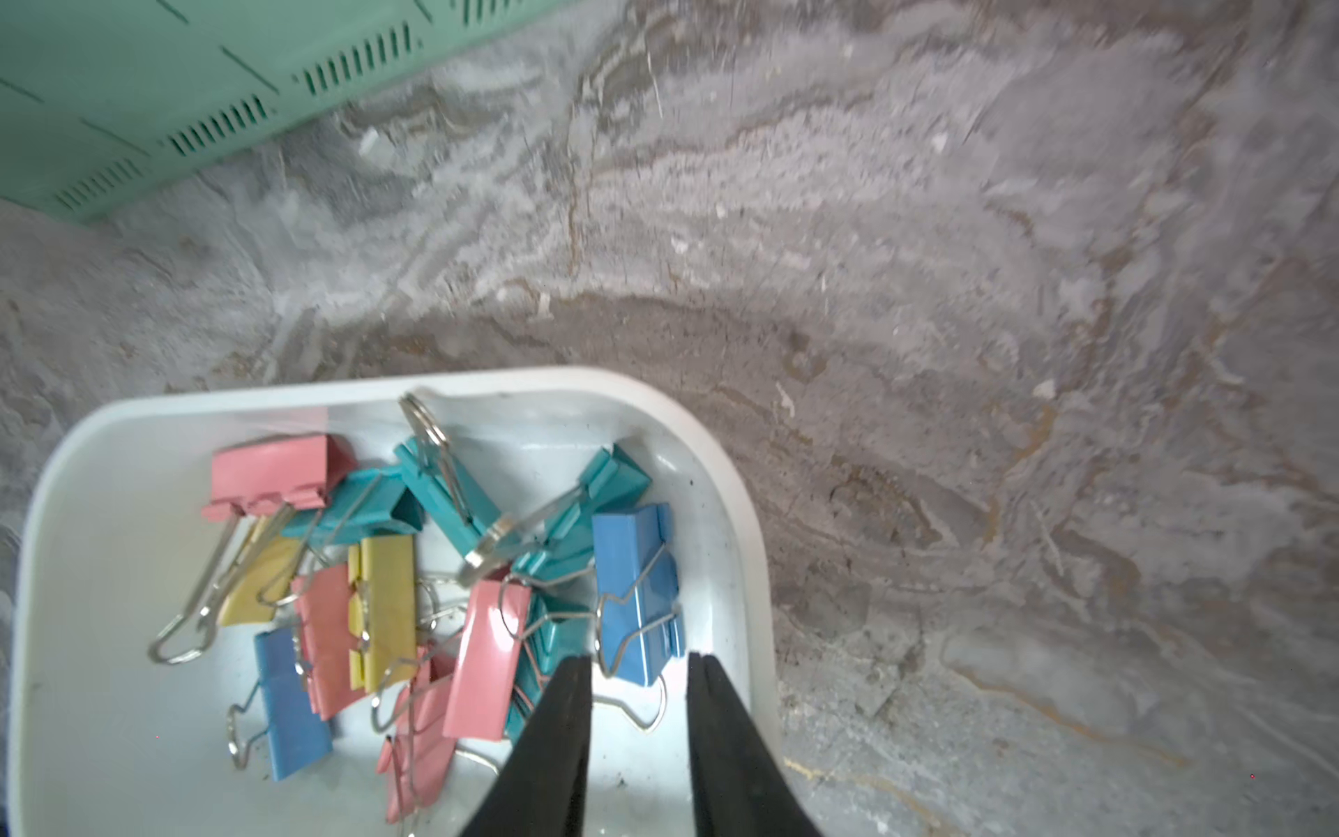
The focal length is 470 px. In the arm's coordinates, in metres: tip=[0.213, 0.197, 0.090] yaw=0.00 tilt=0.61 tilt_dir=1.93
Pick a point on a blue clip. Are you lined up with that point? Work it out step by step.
Blue clip: at (639, 629)
Where the gripper would land if lowered vertically: (695, 587)
Gap right in the picture: about -0.015 m
Gap up in the picture: about -0.007 m
Picture right, in the arm's axes = (cos(yaw), sin(yaw)) = (cos(0.00), sin(0.00)) = (1.000, 0.000)
Picture up, in the arm's axes = (-sin(yaw), cos(yaw)) = (0.000, 1.000)
Move = gap right * picture right + gap up * picture up = -0.015 * (1.000, 0.000) + (-0.007) * (0.000, 1.000) = (-0.015, -0.007) m
New position = tip + move = (0.213, 0.197) + (-0.015, -0.007) = (0.198, 0.190) m
Distance to move = sqrt((-0.015)^2 + (-0.007)^2) = 0.017 m
Lined up (within 0.02 m)? 0.017 < 0.02, so yes
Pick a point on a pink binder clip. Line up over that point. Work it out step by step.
Pink binder clip: at (267, 475)
Where the gripper would land if lowered vertically: (695, 587)
Gap right in the picture: about -0.167 m
Gap up in the picture: about 0.035 m
Picture right, in the arm's axes = (cos(yaw), sin(yaw)) = (cos(0.00), sin(0.00)) = (1.000, 0.000)
Picture up, in the arm's axes = (-sin(yaw), cos(yaw)) = (0.000, 1.000)
Move = gap right * picture right + gap up * picture up = -0.167 * (1.000, 0.000) + 0.035 * (0.000, 1.000) = (-0.167, 0.035) m
New position = tip + move = (0.213, 0.197) + (-0.167, 0.035) = (0.046, 0.232) m
Distance to move = sqrt((-0.167)^2 + 0.035^2) = 0.171 m
Already lined up (within 0.02 m)? 0.171 >= 0.02, so no
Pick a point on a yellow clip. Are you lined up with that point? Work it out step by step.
Yellow clip: at (383, 605)
Where the gripper would land if lowered vertically: (695, 587)
Gap right in the picture: about -0.117 m
Gap up in the picture: about -0.010 m
Picture right, in the arm's axes = (cos(yaw), sin(yaw)) = (cos(0.00), sin(0.00)) = (1.000, 0.000)
Picture up, in the arm's axes = (-sin(yaw), cos(yaw)) = (0.000, 1.000)
Move = gap right * picture right + gap up * picture up = -0.117 * (1.000, 0.000) + (-0.010) * (0.000, 1.000) = (-0.117, -0.010) m
New position = tip + move = (0.213, 0.197) + (-0.117, -0.010) = (0.096, 0.187) m
Distance to move = sqrt((-0.117)^2 + (-0.010)^2) = 0.117 m
Lined up (within 0.02 m)? 0.117 >= 0.02, so no
